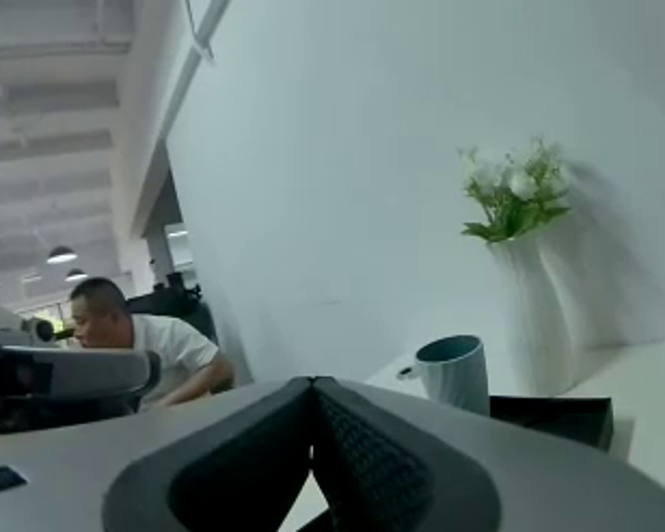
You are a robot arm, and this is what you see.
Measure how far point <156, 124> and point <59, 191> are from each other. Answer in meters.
The distance from point <156, 124> to point <59, 191> is 3.50 m.

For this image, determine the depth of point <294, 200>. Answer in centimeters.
Point <294, 200> appears at a camera distance of 97 cm.

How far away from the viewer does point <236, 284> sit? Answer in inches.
The range from the camera to point <236, 284> is 60 in.

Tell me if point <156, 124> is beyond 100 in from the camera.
No.

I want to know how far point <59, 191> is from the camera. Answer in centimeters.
The range from the camera to point <59, 191> is 385 cm.

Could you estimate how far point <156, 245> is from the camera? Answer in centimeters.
Point <156, 245> sits 375 cm from the camera.

